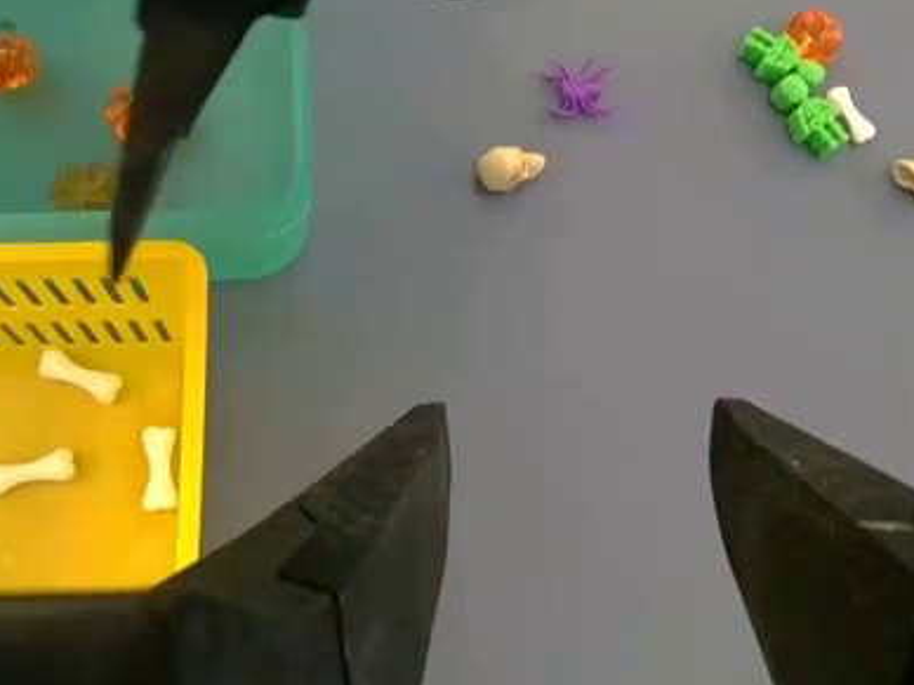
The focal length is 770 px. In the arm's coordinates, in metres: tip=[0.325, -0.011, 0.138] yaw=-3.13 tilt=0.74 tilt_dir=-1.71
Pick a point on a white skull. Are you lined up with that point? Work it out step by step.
White skull: pixel (507, 168)
Where the gripper would land if lowered vertically: (477, 540)
Offset right in the picture ≈ 0.006 m
Offset up in the picture ≈ 0.125 m
Picture right, in the arm's axes = (cos(yaw), sin(yaw)) = (cos(-3.13), sin(-3.13)) = (-1.000, -0.012)
Picture up, in the arm's axes = (-sin(yaw), cos(yaw)) = (0.012, -1.000)
Move = offset right × picture right + offset up × picture up = 0.006 × (-1.000, -0.012) + 0.125 × (0.012, -1.000) = (-0.005, -0.125) m
Goal = tip + move = (0.325, -0.011) + (-0.005, -0.125) = (0.320, -0.136) m
Distance to move = √((-0.005)² + (-0.125)²) = 0.125 m
Lined up (within 0.02 m)? 0.125 ≥ 0.02, so no
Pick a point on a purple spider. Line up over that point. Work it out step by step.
Purple spider: pixel (575, 90)
Where the gripper would land if lowered vertically: (477, 540)
Offset right in the picture ≈ 0.034 m
Offset up in the picture ≈ 0.166 m
Picture right, in the arm's axes = (cos(yaw), sin(yaw)) = (cos(-3.13), sin(-3.13)) = (-1.000, -0.012)
Picture up, in the arm's axes = (-sin(yaw), cos(yaw)) = (0.012, -1.000)
Move = offset right × picture right + offset up × picture up = 0.034 × (-1.000, -0.012) + 0.166 × (0.012, -1.000) = (-0.032, -0.166) m
Goal = tip + move = (0.325, -0.011) + (-0.032, -0.166) = (0.293, -0.177) m
Distance to move = √((-0.032)² + (-0.166)²) = 0.169 m
Already lined up (within 0.02 m)? 0.169 ≥ 0.02, so no
